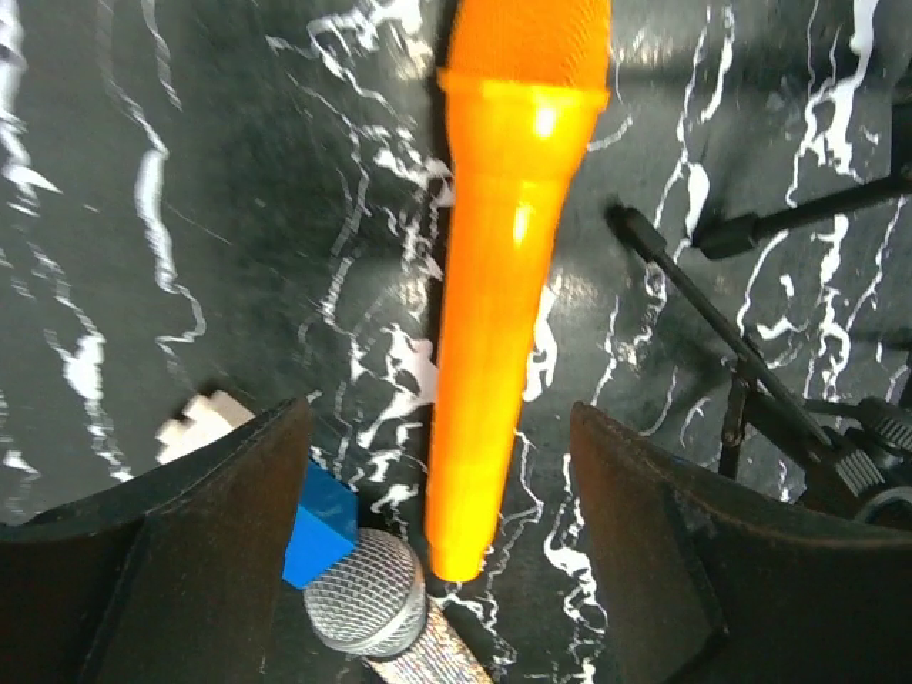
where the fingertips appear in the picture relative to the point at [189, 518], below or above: Above
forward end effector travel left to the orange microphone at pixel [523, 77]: 6.3 cm
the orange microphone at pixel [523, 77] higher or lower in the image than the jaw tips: Higher
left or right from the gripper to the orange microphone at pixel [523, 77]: Right
